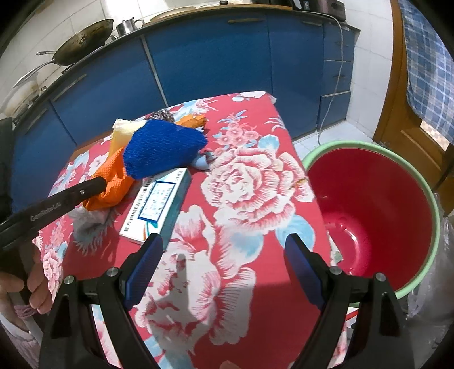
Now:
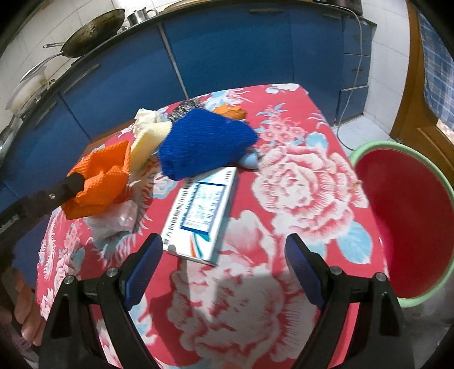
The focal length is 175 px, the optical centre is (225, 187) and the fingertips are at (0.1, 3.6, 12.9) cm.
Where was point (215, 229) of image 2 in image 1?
[163, 218]
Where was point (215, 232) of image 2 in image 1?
[162, 221]
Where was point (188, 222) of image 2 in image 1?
[144, 213]
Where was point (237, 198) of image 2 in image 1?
[188, 195]
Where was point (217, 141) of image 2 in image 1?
[168, 146]
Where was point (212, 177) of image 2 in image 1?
[167, 177]
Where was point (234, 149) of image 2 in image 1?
[184, 152]
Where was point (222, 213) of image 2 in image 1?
[170, 205]
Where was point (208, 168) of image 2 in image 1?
[163, 169]
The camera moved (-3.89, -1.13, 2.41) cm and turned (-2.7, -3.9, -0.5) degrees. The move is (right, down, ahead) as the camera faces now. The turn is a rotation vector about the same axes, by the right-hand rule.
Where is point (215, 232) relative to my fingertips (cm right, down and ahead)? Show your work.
Match in image 1: (162, 221)
Lens distortion: too large to triangulate
Depth by eye ≈ 12.8 cm
Right of the camera = (x − centre x) × depth ÷ focal length = (215 − 225) × 12.8 ÷ 175 = -0.7 cm
Down from the camera = (y − centre y) × depth ÷ focal length = (232 − 187) × 12.8 ÷ 175 = 3.3 cm
Offset = (right, down, depth) − fingertips = (-0.7, 3.3, 12.8) − (0.1, 3.6, 12.9) = (-0.8, -0.3, -0.1) cm
Is that point where the fingertips would close? yes
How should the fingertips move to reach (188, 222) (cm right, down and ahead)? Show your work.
Match in image 1: (144, 213)
Lens distortion: too large to triangulate
Depth by eye ≈ 13.9 cm
Right of the camera = (x − centre x) × depth ÷ focal length = (188 − 225) × 13.9 ÷ 175 = -2.9 cm
Down from the camera = (y − centre y) × depth ÷ focal length = (222 − 187) × 13.9 ÷ 175 = 2.8 cm
Offset = (right, down, depth) − fingertips = (-2.9, 2.8, 13.9) − (0.1, 3.6, 12.9) = (-3.0, -0.8, 1.0) cm
Is that point where the fingertips would close? maybe
